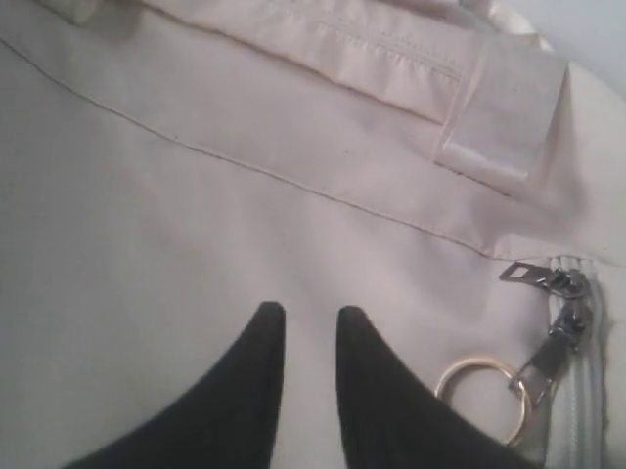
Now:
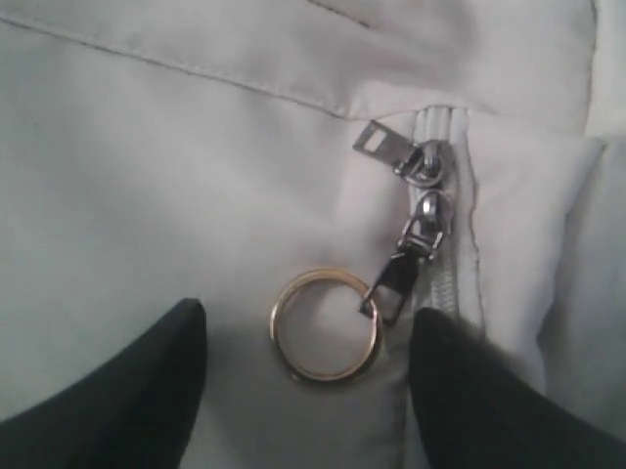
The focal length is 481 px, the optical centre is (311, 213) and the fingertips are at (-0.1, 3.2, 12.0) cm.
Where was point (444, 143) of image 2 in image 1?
[582, 275]
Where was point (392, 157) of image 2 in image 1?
[537, 279]
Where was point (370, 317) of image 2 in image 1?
[518, 394]
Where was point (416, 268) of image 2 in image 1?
[563, 353]
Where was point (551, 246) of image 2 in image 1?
out of view
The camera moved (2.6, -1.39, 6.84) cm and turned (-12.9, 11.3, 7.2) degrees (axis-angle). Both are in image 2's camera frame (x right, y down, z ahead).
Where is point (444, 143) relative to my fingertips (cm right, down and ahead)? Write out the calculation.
In image 1: (582, 275)
Lens distortion: small, but the parallax is too slight for a reliable depth
Depth ~ 12.5 cm
Right of the camera = (x - centre x) * depth / focal length = (444 - 311) * 12.5 / 481 = 3.5 cm
Down from the camera = (y - centre y) * depth / focal length = (143 - 213) * 12.5 / 481 = -1.8 cm
Offset = (right, down, depth) - fingertips = (3.5, -1.8, 12.5) - (-0.1, 3.2, 12.0) = (3.6, -5.0, 0.5) cm
If I closed now, would that point be between the fingertips? no
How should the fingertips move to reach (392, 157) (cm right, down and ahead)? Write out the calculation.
In image 1: (537, 279)
Lens distortion: small, but the parallax is too slight for a reliable depth
Depth ~ 12.8 cm
Right of the camera = (x - centre x) * depth / focal length = (392 - 311) * 12.8 / 481 = 2.2 cm
Down from the camera = (y - centre y) * depth / focal length = (157 - 213) * 12.8 / 481 = -1.5 cm
Offset = (right, down, depth) - fingertips = (2.2, -1.5, 12.8) - (-0.1, 3.2, 12.0) = (2.3, -4.7, 0.8) cm
If I closed now, would that point be between the fingertips? no
